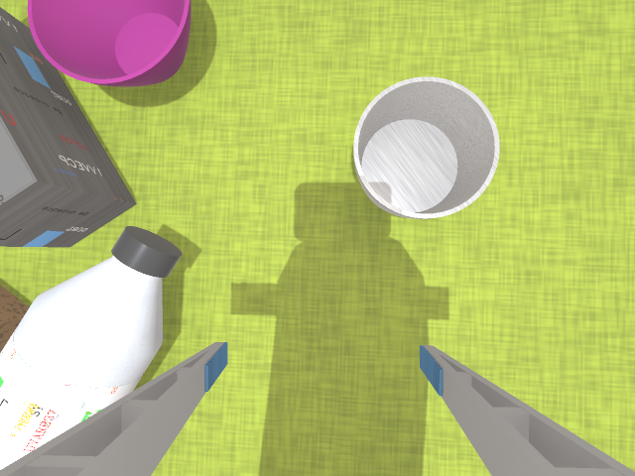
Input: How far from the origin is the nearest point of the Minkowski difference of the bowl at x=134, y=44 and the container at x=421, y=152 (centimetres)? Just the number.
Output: 10
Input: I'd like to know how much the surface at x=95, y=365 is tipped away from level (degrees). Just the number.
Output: 40
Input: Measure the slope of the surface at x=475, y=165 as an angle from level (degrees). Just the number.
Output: 82
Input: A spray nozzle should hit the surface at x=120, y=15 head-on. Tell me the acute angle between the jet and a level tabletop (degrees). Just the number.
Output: 32
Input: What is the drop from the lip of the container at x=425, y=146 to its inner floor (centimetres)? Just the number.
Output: 3
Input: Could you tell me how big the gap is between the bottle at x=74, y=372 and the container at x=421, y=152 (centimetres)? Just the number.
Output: 10
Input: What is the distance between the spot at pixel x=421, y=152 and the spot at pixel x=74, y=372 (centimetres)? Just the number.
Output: 21
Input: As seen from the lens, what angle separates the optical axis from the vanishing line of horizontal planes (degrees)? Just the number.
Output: 86
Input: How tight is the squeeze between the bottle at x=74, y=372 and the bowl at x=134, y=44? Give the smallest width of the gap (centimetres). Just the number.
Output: 7
